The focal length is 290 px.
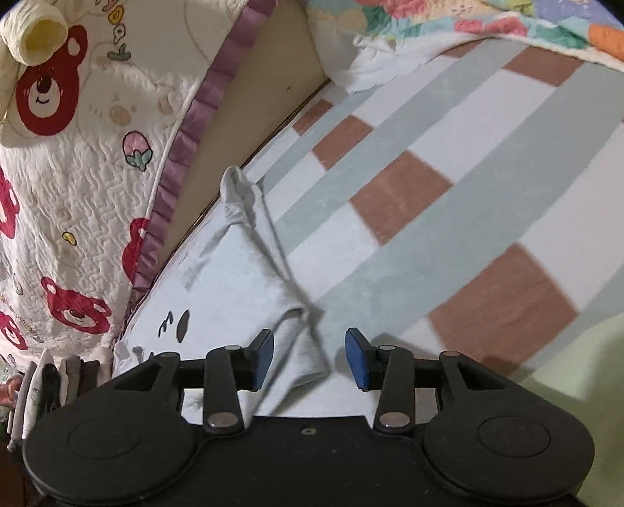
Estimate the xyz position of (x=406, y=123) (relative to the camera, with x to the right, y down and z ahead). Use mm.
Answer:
(91, -136, 235)

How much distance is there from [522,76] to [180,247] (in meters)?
0.62

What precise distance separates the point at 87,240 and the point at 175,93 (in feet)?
1.24

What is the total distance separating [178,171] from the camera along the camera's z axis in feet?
1.53

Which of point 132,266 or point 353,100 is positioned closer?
point 353,100

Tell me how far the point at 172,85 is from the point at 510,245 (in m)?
0.49

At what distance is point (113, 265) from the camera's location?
57.1cm

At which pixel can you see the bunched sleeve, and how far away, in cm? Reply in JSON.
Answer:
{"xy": [238, 194], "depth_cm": 37.3}

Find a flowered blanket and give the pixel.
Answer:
[487, 19]

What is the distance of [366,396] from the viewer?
0.507 feet

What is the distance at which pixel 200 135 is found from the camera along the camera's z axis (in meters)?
0.43

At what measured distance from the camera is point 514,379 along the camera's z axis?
4.03 inches

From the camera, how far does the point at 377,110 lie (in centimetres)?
27.8

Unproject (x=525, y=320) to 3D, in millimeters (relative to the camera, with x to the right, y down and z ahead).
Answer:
(104, 24, 110)

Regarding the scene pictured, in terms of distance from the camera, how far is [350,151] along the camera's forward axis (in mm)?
278

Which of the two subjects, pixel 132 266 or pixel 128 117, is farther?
pixel 132 266

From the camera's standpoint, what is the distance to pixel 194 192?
20.13 inches

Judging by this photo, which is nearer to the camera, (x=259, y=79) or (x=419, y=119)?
(x=419, y=119)

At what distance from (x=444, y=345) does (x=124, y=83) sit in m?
0.55
